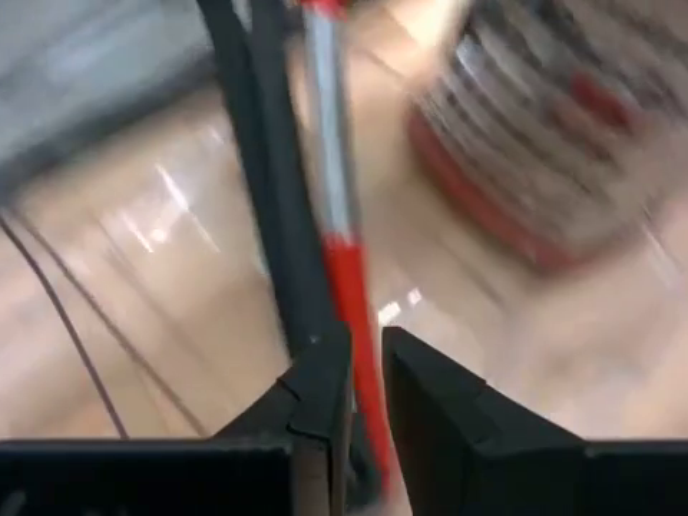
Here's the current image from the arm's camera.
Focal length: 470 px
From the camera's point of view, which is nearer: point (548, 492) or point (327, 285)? Point (548, 492)
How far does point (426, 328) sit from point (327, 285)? 7.5 centimeters
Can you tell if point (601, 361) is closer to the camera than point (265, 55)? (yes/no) No
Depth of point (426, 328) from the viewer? 26.2 centimeters
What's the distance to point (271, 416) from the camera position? 6.3 centimeters
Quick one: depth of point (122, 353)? 25.2 centimeters
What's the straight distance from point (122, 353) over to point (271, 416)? 22.2 centimeters
